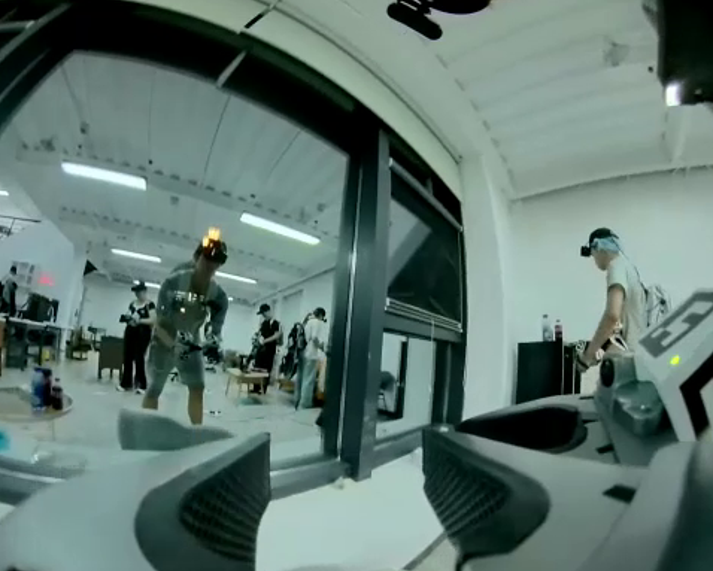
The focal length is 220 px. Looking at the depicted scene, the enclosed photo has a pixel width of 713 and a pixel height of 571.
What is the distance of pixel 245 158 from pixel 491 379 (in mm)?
3070

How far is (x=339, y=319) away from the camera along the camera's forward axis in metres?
0.929

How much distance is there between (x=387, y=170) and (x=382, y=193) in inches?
6.49

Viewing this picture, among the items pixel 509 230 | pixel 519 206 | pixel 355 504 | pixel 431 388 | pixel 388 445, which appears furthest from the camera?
pixel 519 206

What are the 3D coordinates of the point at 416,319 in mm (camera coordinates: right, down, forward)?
(298, 164, 1077)

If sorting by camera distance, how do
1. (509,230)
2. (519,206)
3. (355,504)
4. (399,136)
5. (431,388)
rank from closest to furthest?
(355,504)
(399,136)
(431,388)
(509,230)
(519,206)

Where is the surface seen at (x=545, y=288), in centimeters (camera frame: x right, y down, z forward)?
(188.2, -3.7, 189.8)

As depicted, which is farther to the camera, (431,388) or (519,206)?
(519,206)

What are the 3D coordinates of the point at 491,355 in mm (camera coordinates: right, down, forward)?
(866, 420, 1263)

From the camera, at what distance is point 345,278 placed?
97.5 cm

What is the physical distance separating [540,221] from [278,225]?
3.152 metres

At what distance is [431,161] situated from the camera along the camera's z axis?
1.365 m

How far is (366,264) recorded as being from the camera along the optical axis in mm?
905

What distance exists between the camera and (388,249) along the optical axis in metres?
0.955

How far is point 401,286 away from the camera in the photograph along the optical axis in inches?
42.61

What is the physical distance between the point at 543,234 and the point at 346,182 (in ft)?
7.150

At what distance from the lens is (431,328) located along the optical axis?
1.168 meters

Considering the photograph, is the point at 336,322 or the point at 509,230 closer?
the point at 336,322

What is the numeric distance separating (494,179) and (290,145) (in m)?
1.975

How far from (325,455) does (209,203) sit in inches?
128.00

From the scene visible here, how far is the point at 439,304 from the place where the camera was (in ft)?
4.355

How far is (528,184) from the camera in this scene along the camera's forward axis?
209.5cm

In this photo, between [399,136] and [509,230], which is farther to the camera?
[509,230]
